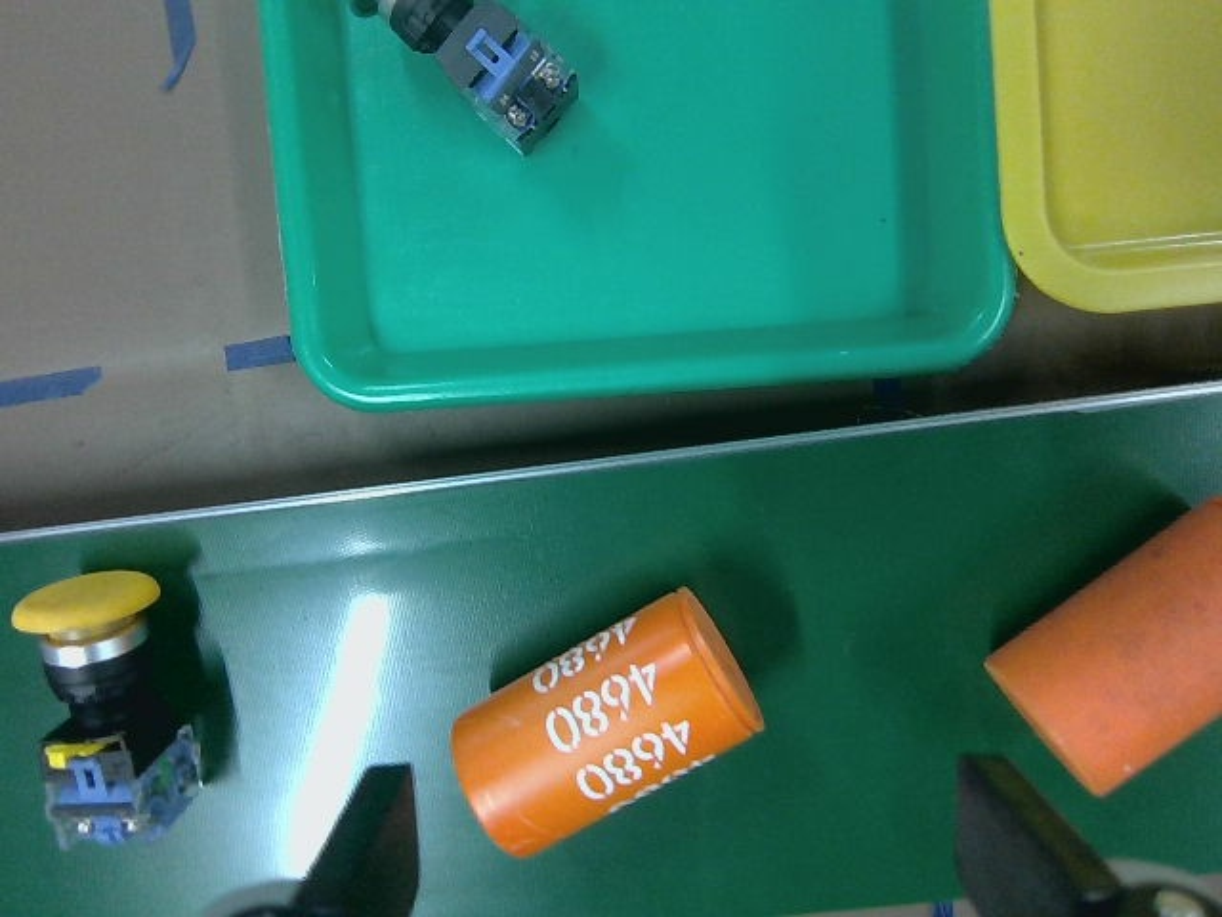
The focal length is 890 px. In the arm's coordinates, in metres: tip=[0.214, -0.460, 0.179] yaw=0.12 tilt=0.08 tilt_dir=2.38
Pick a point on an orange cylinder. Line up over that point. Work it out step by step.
Orange cylinder: pixel (646, 698)
Spot straight below the gripper: (675, 657)
Error right in the image ≈ -0.008 m
Error up in the image ≈ -0.011 m
Image right, in the arm's axes = (cos(yaw), sin(yaw)) = (cos(0.12), sin(0.12)) = (0.993, 0.120)
Image up, in the arm's axes = (-sin(yaw), cos(yaw)) = (-0.120, 0.993)
Move = error right × image right + error up × image up = -0.008 × (0.993, 0.120) + (-0.011) × (-0.120, 0.993) = (-0.007, -0.012) m
Goal = tip + move = (0.214, -0.460) + (-0.007, -0.012) = (0.207, -0.472) m
Length of the move = √((-0.007)² + (-0.012)²) = 0.014 m
Lined up before moving (within 0.02 m)? 0.014 < 0.02, so yes
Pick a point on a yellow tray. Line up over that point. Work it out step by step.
Yellow tray: pixel (1110, 85)
Spot straight below the gripper: (675, 657)
Error right in the image ≈ 0.159 m
Error up in the image ≈ 0.179 m
Image right, in the arm's axes = (cos(yaw), sin(yaw)) = (cos(0.12), sin(0.12)) = (0.993, 0.120)
Image up, in the arm's axes = (-sin(yaw), cos(yaw)) = (-0.120, 0.993)
Move = error right × image right + error up × image up = 0.159 × (0.993, 0.120) + 0.179 × (-0.120, 0.993) = (0.136, 0.197) m
Goal = tip + move = (0.214, -0.460) + (0.136, 0.197) = (0.350, -0.263) m
Length of the move = √(0.136² + 0.197²) = 0.239 m
Lined up before moving (within 0.02 m)? 0.239 ≥ 0.02, so no
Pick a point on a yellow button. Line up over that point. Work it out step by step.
Yellow button: pixel (96, 600)
Spot straight below the gripper: (675, 657)
Error right in the image ≈ -0.174 m
Error up in the image ≈ 0.014 m
Image right, in the arm's axes = (cos(yaw), sin(yaw)) = (cos(0.12), sin(0.12)) = (0.993, 0.120)
Image up, in the arm's axes = (-sin(yaw), cos(yaw)) = (-0.120, 0.993)
Move = error right × image right + error up × image up = -0.174 × (0.993, 0.120) + 0.014 × (-0.120, 0.993) = (-0.174, -0.007) m
Goal = tip + move = (0.214, -0.460) + (-0.174, -0.007) = (0.040, -0.467) m
Length of the move = √((-0.174)² + (-0.007)²) = 0.174 m
Lined up before moving (within 0.02 m)? 0.174 ≥ 0.02, so no
